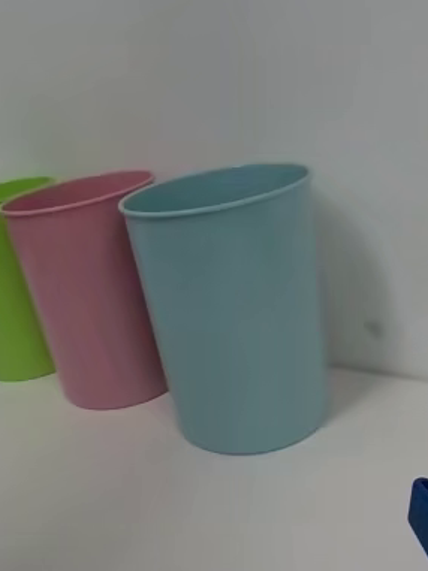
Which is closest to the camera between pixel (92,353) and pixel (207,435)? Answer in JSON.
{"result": "pixel (207,435)"}
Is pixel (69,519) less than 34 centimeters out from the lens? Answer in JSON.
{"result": false}
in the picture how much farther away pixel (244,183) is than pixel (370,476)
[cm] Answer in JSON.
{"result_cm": 12.1}
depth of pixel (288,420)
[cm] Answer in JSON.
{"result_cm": 50.6}
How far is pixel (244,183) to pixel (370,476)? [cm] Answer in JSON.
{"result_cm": 29.1}
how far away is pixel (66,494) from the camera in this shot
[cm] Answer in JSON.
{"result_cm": 50.0}
